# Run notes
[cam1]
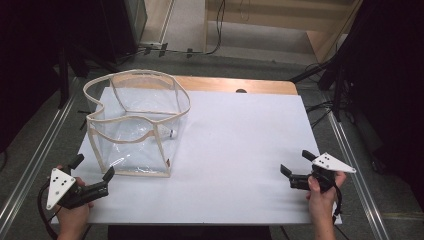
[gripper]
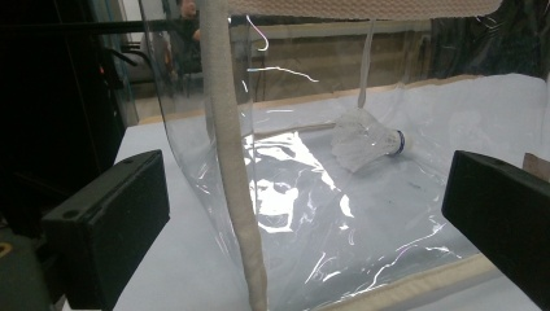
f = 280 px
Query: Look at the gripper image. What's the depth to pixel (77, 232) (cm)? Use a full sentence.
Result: The image puts pixel (77, 232) at a depth of 5.4 centimeters.
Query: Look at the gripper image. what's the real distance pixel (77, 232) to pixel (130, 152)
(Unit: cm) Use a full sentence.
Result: The distance from pixel (77, 232) to pixel (130, 152) is 31.0 centimeters.
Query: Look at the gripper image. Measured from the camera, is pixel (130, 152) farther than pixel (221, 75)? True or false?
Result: True.
